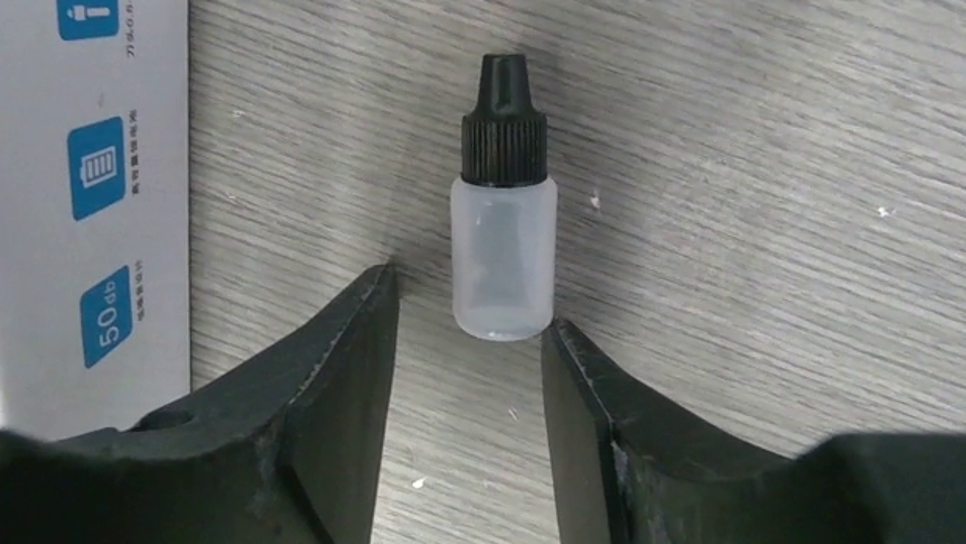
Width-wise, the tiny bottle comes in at 2 cm.
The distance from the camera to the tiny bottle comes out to 12 cm.
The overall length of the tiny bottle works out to 6 cm.
